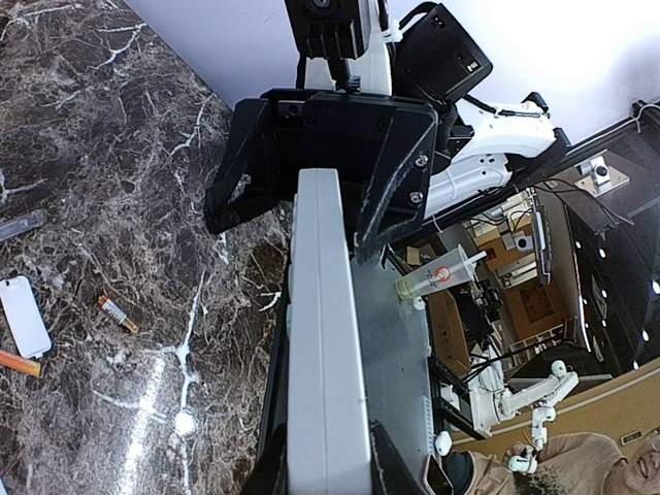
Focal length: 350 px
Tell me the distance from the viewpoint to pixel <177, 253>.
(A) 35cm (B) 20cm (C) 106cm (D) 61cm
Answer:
A
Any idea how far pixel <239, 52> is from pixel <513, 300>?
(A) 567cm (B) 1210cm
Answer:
A
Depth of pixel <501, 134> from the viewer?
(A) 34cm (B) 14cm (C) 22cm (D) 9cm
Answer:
A
